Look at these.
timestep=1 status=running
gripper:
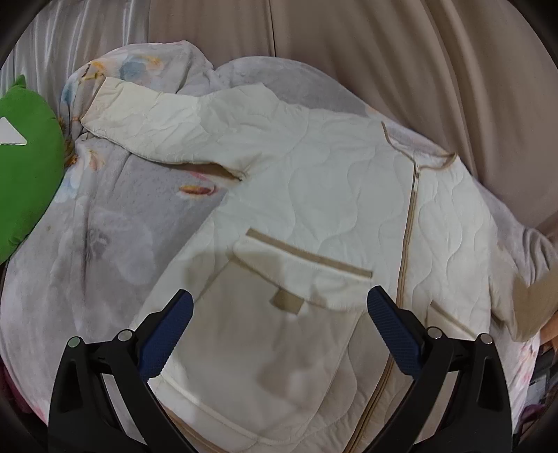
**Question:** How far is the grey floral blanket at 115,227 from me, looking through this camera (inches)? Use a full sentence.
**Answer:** The camera sees the grey floral blanket at 115,227 at a depth of 9 inches.

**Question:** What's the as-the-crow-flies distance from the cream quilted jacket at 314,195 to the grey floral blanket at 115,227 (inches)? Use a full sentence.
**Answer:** The cream quilted jacket at 314,195 and the grey floral blanket at 115,227 are 11 inches apart.

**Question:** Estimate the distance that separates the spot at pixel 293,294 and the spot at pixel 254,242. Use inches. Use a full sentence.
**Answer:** The real-world distance between the spot at pixel 293,294 and the spot at pixel 254,242 is approximately 3 inches.

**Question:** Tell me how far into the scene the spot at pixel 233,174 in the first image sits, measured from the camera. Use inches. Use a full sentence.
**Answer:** The distance from the camera to the spot at pixel 233,174 in the first image comes out to 11 inches.

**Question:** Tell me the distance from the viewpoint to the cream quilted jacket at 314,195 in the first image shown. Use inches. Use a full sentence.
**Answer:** In camera coordinates, the cream quilted jacket at 314,195 in the first image shown has a depth of 11 inches.

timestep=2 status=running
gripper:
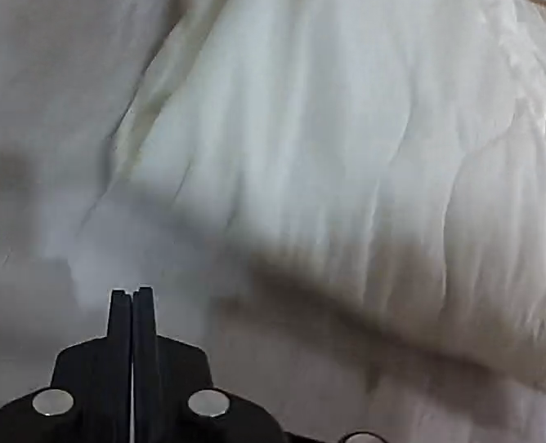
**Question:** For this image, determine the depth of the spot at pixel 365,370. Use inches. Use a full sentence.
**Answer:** Relative to the camera, the spot at pixel 365,370 sits at a depth of 10 inches.

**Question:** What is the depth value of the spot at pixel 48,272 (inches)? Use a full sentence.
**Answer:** The distance from the camera to the spot at pixel 48,272 is 7 inches.

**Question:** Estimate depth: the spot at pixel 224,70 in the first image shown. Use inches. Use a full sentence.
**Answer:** From the lens, the spot at pixel 224,70 in the first image shown is about 16 inches away.

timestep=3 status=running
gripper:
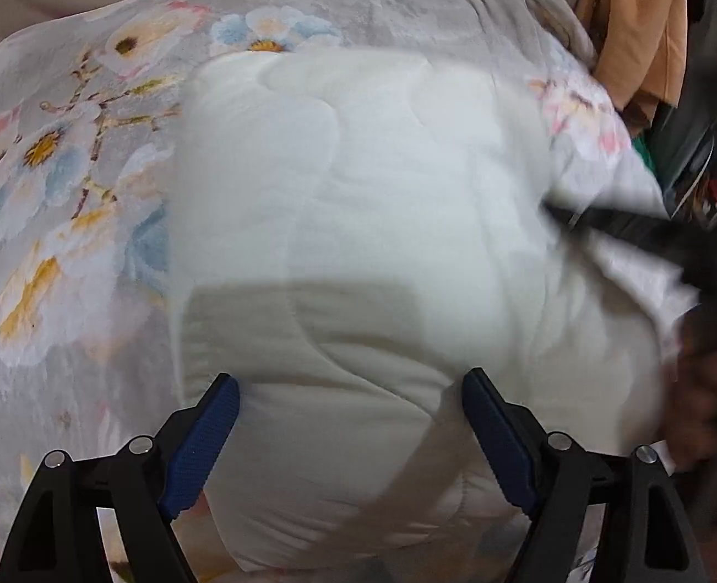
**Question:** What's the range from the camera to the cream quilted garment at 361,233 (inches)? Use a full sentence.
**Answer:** From the viewpoint of this photo, the cream quilted garment at 361,233 is 5 inches away.

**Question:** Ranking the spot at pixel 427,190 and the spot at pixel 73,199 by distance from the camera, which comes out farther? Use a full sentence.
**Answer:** When the spot at pixel 427,190 and the spot at pixel 73,199 are compared by camera distance, the farther is the spot at pixel 73,199.

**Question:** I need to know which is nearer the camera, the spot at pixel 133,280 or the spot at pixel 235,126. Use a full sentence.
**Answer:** Between the spot at pixel 133,280 and the spot at pixel 235,126, the lens is nearest to the spot at pixel 235,126.

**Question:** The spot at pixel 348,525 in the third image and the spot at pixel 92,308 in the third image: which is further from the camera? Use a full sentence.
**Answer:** Out of the spot at pixel 348,525 in the third image and the spot at pixel 92,308 in the third image, the one further from the camera is the spot at pixel 92,308 in the third image.

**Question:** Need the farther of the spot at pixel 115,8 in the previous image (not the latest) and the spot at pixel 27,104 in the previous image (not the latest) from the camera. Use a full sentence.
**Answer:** Between the spot at pixel 115,8 in the previous image (not the latest) and the spot at pixel 27,104 in the previous image (not the latest), the greater distance from the camera belongs to the spot at pixel 115,8 in the previous image (not the latest).

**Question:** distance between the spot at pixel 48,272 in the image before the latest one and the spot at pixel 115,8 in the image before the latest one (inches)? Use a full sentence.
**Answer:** From the spot at pixel 48,272 in the image before the latest one to the spot at pixel 115,8 in the image before the latest one it is 5 inches.

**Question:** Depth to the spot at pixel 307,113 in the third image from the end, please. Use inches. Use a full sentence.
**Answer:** From where the picture was taken, the spot at pixel 307,113 in the third image from the end is about 14 inches away.

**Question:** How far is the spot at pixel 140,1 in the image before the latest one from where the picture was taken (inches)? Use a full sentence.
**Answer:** The spot at pixel 140,1 in the image before the latest one is at a depth of 9 inches.

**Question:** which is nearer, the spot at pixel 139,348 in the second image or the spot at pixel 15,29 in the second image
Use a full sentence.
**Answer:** Between the spot at pixel 15,29 in the second image and the spot at pixel 139,348 in the second image, the nearer to the camera turns out to be the spot at pixel 139,348 in the second image.

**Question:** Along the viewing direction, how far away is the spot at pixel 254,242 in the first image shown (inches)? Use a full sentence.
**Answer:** As far as I can tell, the spot at pixel 254,242 in the first image shown is 9 inches from the camera.

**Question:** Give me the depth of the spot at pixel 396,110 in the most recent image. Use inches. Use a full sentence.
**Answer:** The distance from the camera to the spot at pixel 396,110 in the most recent image is 5 inches.

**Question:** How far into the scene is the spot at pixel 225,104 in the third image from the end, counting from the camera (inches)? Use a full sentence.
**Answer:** Measured from the camera, the spot at pixel 225,104 in the third image from the end is 12 inches away.

